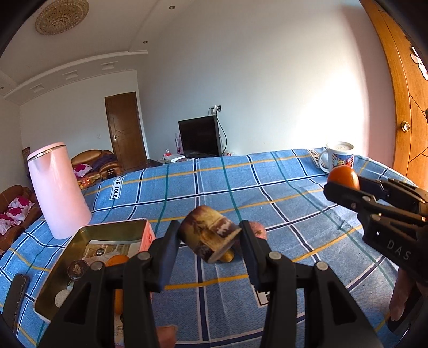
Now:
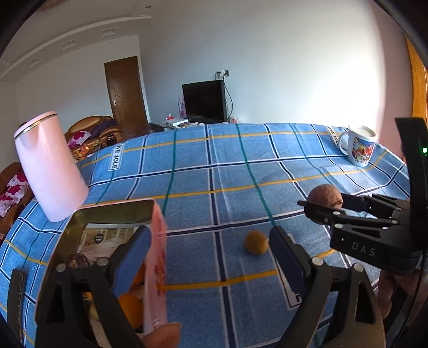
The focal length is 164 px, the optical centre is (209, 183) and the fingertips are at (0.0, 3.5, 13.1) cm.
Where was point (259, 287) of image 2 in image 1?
[231, 288]
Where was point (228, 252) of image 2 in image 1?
[206, 260]
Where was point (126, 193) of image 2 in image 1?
[124, 218]
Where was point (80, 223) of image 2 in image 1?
[84, 239]
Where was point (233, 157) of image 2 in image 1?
[217, 187]
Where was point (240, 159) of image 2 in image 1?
[224, 187]
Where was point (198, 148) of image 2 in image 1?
[187, 180]
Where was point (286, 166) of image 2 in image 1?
[266, 190]
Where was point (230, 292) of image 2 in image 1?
[205, 292]
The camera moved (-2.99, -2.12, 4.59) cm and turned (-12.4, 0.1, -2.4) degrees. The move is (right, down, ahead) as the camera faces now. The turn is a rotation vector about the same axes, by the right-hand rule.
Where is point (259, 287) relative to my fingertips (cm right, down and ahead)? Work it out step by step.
In image 1: (231, 288)
Lens distortion: too large to triangulate
Estimated depth ≈ 13.5 cm
Right of the camera ≈ 5.0 cm
Down from the camera ≈ 10.5 cm
Offset = (right, down, depth) - fingertips = (5.0, 10.5, 13.5) - (0.0, 3.5, 13.1) = (5.0, 7.0, 0.4) cm
If I closed now, would that point be between the fingertips? no
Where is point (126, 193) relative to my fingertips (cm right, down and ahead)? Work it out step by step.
In image 1: (124, 218)
Lens distortion: too large to triangulate
Estimated depth ≈ 29.2 cm
Right of the camera ≈ -16.3 cm
Down from the camera ≈ 2.1 cm
Offset = (right, down, depth) - fingertips = (-16.3, 2.1, 29.2) - (0.0, 3.5, 13.1) = (-16.3, -1.4, 16.1) cm
If I closed now, would that point be between the fingertips? no
